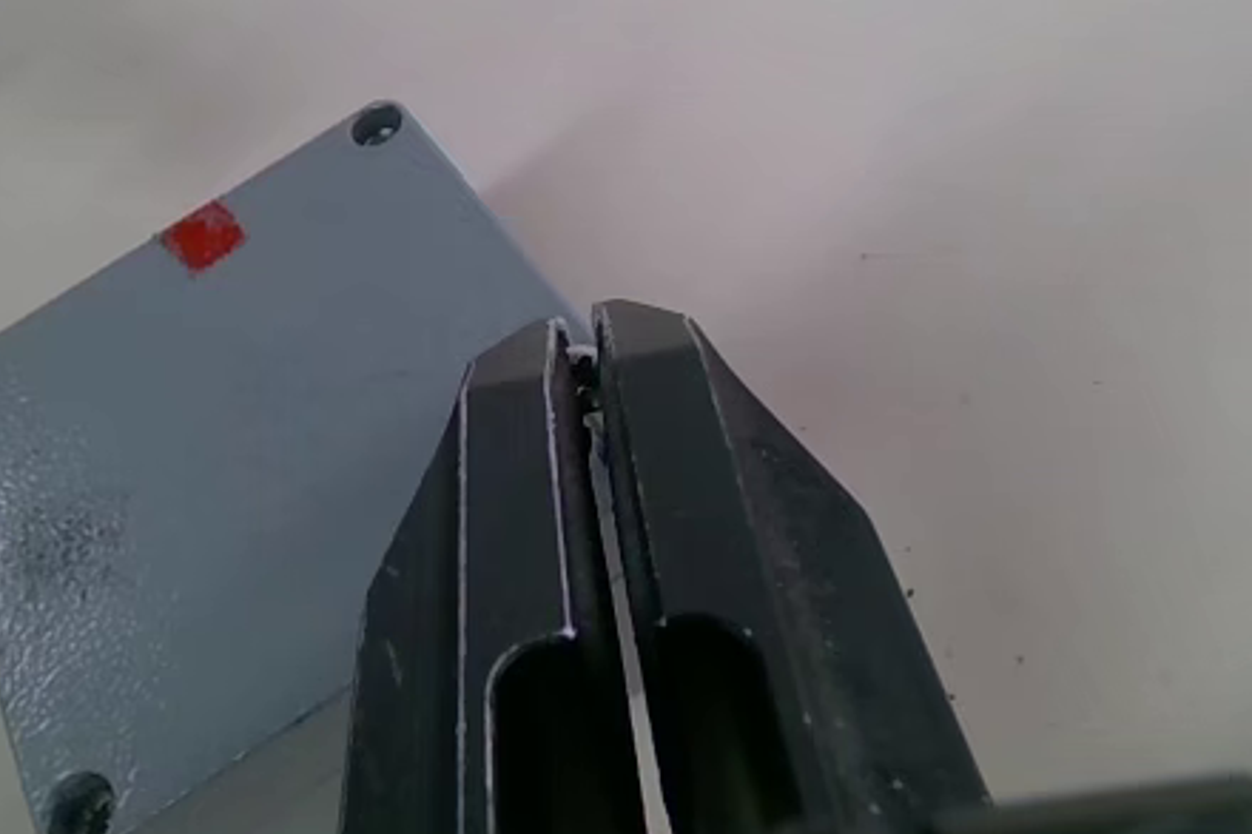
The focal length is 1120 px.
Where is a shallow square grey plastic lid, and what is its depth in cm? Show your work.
Pixel: (180, 456)
Opposite edges: (1, 703), (441, 154)
Apparent size = √((441 − 1)² + (703 − 154)²) = 704 px
Actual size ≈ 7.6 cm
Depth = focal length × actual size ÷ apparent size = 1120 × 7.6 ÷ 704 = 12.1 cm
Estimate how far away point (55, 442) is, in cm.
12.0
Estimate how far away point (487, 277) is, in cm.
12.1
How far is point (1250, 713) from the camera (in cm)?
12.9
